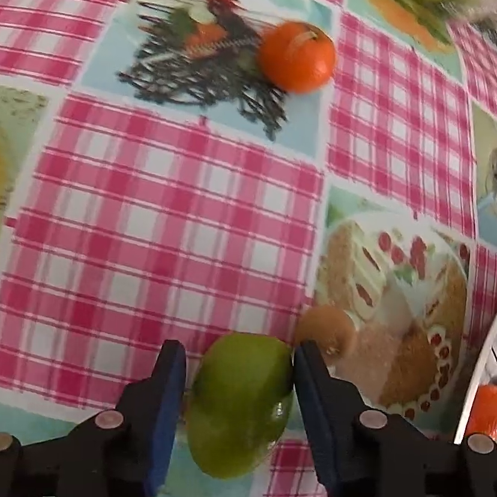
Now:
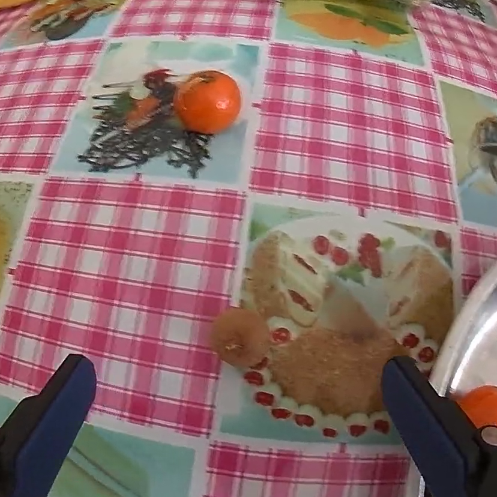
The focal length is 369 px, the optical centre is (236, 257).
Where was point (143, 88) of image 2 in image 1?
[205, 11]
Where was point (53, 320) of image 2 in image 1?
[81, 300]
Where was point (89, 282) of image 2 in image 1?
[137, 251]
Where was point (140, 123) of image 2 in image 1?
[203, 53]
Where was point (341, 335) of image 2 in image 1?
[391, 331]
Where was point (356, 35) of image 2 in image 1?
[414, 32]
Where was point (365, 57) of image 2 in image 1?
[420, 58]
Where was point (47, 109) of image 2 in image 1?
[72, 1]
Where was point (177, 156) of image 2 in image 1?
[250, 108]
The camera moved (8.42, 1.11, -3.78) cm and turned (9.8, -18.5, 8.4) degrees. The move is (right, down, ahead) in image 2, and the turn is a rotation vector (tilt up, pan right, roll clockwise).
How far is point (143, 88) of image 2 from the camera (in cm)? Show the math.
Match in image 1: (205, 11)
Lens distortion: too large to triangulate
Depth by eye ≈ 21.9 cm
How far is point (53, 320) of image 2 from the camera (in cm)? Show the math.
Match in image 1: (81, 300)
Lens distortion: too large to triangulate
Depth by eye ≈ 17.1 cm
